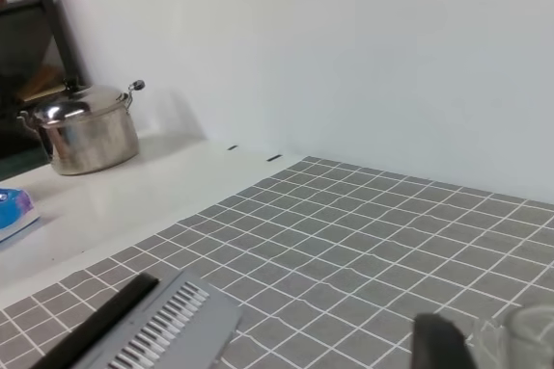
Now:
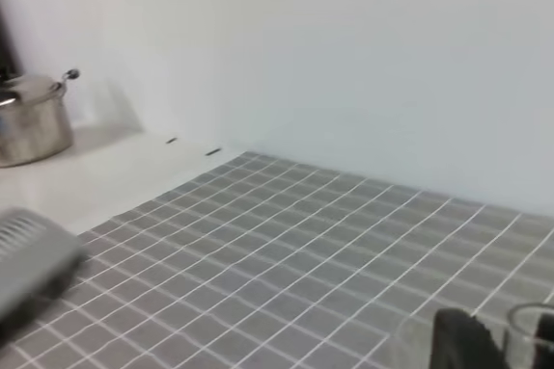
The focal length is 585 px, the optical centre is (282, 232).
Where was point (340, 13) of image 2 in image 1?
[407, 12]
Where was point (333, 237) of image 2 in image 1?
[400, 240]
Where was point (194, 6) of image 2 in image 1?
[257, 12]
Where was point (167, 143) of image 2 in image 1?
[228, 150]
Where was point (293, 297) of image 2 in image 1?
[361, 300]
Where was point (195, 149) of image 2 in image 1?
[256, 155]
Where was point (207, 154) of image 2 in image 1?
[268, 160]
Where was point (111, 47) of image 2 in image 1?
[175, 57]
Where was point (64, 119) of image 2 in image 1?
[130, 129]
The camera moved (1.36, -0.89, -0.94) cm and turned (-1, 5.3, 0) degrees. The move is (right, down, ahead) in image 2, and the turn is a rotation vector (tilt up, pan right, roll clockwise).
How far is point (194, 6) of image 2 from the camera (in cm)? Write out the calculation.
Same point in image 1: (257, 12)
Lens distortion: small
Without the rotation = (257, 12) rotated by (1, -5.3, 0) degrees = (202, -2)
Parallax in x = 202 − 194 = 8 px, too small to triangulate
Depth ≈ 98.4 cm
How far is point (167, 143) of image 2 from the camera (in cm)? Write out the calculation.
Same point in image 1: (228, 150)
Lens distortion: small
Without the rotation = (228, 150) rotated by (1, -5.3, 0) degrees = (173, 138)
Parallax in x = 173 − 167 = 6 px, too small to triangulate
Depth ≈ 118.3 cm
